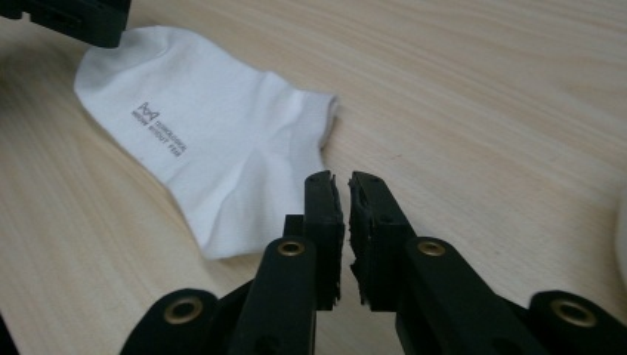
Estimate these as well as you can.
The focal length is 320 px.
farther from camera: pixel (391, 42) or pixel (423, 190)? It would be pixel (391, 42).
farther from camera: pixel (391, 337) or pixel (488, 102)? It would be pixel (488, 102).
farther from camera: pixel (105, 283) or pixel (604, 264)? It would be pixel (105, 283).
For this image, determine the depth of pixel (40, 230). (in mm) The camera is 153 mm from pixel (40, 230).
Give an estimate of the distance between pixel (604, 264) and pixel (391, 337). (in mm) The distance is about 80 mm.
Could you tell me how far apart pixel (105, 283) and pixel (488, 102) really are in mm? 191 mm
